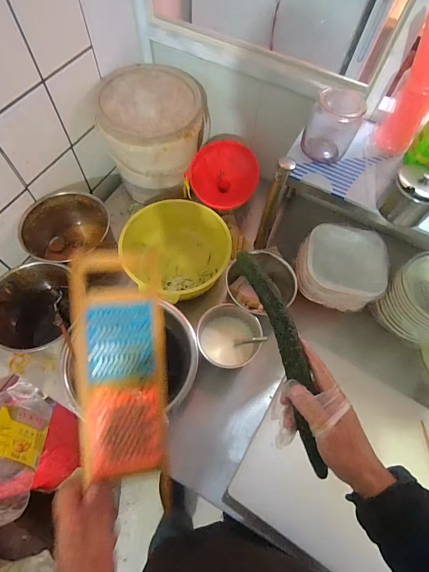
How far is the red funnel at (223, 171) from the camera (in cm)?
82.1
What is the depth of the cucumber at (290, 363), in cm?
37.7
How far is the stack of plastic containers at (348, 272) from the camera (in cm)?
72.4
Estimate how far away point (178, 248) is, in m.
0.71
